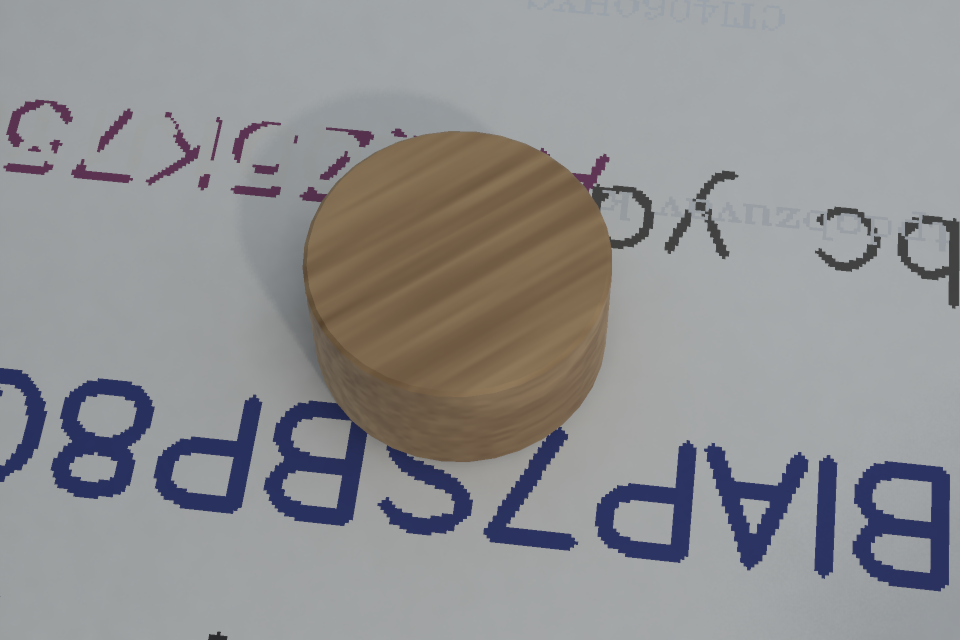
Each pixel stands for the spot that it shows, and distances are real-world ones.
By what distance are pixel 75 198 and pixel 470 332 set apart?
0.095 metres

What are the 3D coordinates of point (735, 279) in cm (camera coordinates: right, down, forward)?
(4.9, -0.8, 38.8)

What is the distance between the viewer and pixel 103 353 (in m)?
0.382

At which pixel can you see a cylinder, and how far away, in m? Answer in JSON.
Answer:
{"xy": [458, 294], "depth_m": 0.355}

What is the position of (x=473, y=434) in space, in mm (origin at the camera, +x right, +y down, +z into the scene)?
(-1, 20, 359)

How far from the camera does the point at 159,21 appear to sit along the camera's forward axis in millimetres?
420

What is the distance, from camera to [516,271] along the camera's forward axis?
357 mm

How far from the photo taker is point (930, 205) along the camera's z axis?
1.297ft

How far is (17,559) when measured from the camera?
0.361 metres

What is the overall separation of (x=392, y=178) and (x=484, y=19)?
6.6cm

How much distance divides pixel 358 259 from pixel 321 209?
0.041 feet

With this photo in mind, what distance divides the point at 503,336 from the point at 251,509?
57mm

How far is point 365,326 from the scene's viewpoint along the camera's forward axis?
352 millimetres

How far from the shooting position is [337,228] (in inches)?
14.24

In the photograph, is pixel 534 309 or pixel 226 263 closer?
pixel 534 309

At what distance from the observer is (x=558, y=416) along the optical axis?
36.8 centimetres

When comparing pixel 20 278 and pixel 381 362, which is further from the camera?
pixel 20 278
